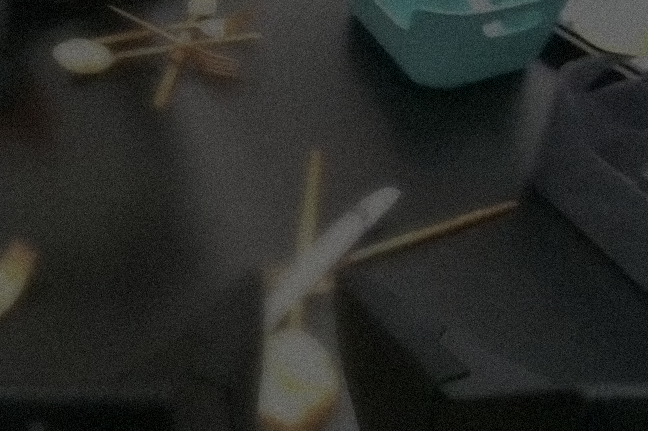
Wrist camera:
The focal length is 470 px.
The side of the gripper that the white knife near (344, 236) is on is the right.
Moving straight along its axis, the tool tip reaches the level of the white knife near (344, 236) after 18cm.
